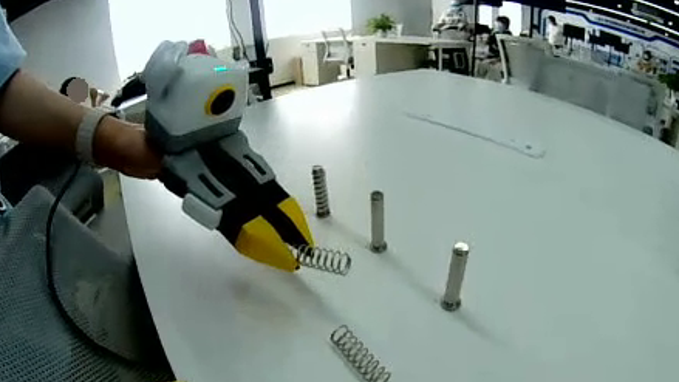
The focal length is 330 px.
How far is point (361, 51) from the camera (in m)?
3.556
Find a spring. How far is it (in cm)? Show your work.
Pixel: (331, 260)
Endpoints: (296, 255), (349, 264)
Apparent size = sqrt((349 - 296)^2 + (264 - 255)^2) = 54 px
Actual size: about 4.0 cm
Depth = focal length * actual size / apparent size = 330 * 4.0 / 54 = 24.4 cm
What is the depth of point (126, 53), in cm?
287.6
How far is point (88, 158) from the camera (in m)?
0.218
